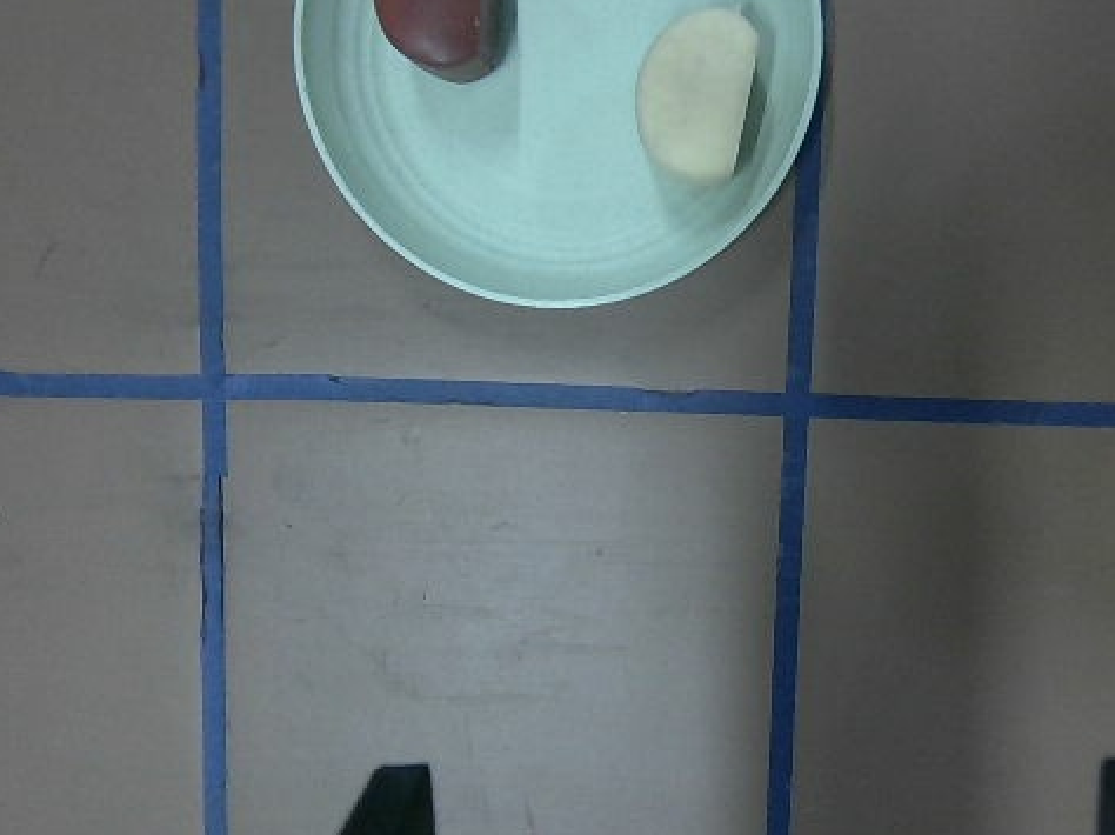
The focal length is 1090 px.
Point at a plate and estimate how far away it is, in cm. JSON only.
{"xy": [513, 182], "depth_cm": 43.5}
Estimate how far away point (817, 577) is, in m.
0.447
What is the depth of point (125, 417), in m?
0.451
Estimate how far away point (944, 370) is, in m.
0.438
